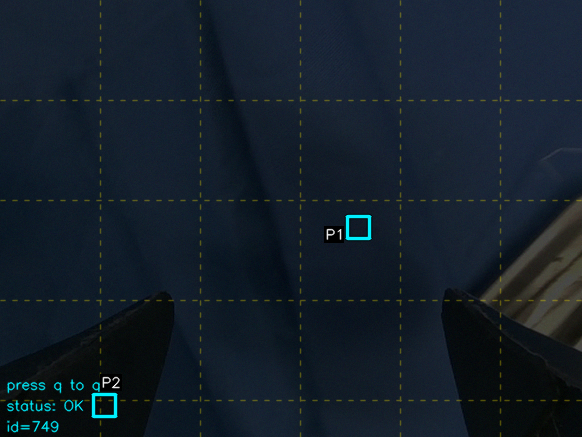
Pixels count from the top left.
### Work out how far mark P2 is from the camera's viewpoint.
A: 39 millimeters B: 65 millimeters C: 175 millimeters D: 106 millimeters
D

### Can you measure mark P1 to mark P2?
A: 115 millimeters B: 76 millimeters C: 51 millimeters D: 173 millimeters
A

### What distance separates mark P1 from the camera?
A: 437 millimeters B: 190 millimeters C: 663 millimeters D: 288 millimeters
B

